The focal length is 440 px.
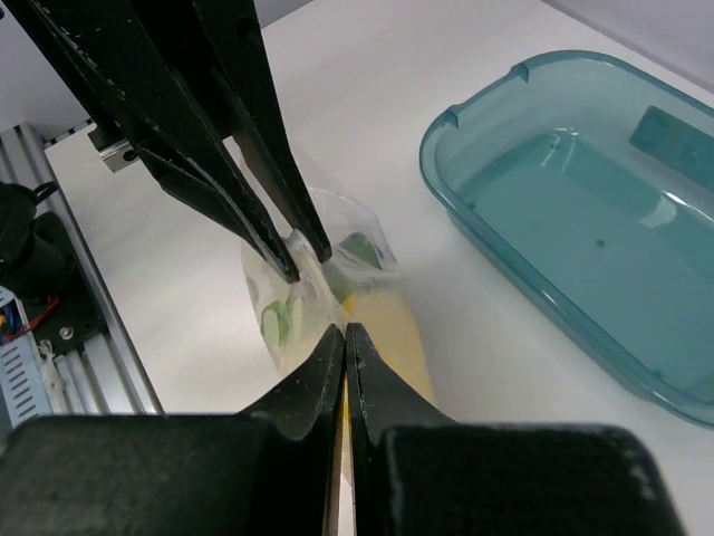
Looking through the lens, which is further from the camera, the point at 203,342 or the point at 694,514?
the point at 203,342

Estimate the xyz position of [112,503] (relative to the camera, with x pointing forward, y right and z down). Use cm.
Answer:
(3.0, -1.7, 1.6)

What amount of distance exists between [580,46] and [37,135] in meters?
0.786

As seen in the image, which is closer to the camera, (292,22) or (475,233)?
(475,233)

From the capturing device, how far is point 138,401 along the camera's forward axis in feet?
1.389

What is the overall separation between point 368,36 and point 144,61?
59.2 centimetres

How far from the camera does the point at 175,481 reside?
3.1 cm

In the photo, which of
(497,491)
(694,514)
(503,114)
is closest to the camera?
(497,491)

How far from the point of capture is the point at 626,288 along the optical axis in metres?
0.416

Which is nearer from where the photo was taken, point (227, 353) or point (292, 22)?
point (227, 353)

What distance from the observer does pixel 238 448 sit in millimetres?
32

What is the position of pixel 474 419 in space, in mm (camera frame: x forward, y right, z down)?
(380, 103, 128)

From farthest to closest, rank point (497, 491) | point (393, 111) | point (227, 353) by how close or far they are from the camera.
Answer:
point (393, 111)
point (227, 353)
point (497, 491)

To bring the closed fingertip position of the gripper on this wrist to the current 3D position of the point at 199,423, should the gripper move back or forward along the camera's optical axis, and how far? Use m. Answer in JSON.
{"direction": "back", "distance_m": 0.115}

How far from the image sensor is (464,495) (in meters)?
0.030

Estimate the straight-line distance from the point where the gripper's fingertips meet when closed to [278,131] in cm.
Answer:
7.2

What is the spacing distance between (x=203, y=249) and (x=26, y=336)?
0.687 feet

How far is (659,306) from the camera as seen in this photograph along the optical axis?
404mm

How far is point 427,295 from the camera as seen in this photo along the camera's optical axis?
17.27 inches

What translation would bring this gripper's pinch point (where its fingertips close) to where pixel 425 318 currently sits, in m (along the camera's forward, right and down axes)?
(0.279, 0.071, 0.026)

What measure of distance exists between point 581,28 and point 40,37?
0.662 m

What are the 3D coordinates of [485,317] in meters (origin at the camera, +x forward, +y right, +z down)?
(0.421, 0.124, 0.044)

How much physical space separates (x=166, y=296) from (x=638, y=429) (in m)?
0.469

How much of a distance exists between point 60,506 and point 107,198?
2.019 feet

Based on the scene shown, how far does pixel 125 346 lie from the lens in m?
0.454

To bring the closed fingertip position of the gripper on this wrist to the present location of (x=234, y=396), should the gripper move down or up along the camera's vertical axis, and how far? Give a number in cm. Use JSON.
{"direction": "down", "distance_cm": 9.9}

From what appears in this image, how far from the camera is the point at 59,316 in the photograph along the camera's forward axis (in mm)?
471
